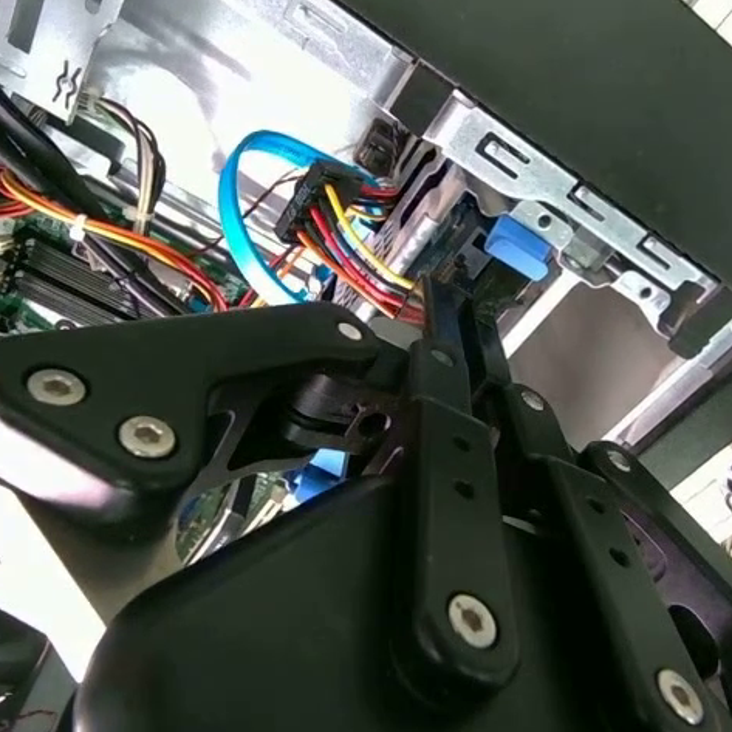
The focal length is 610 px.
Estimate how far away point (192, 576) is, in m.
0.064
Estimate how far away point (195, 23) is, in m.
0.267
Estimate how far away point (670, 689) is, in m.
0.064
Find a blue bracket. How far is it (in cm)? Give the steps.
Pixel: (517, 246)
Opposite edges: (489, 229), (547, 265)
Apparent size = sqrt((547 - 489)^2 + (265 - 229)^2) = 68 px
Actual size: about 1.7 cm
Depth = focal length * actual size / apparent size = 610 * 1.7 / 68 = 15.2 cm
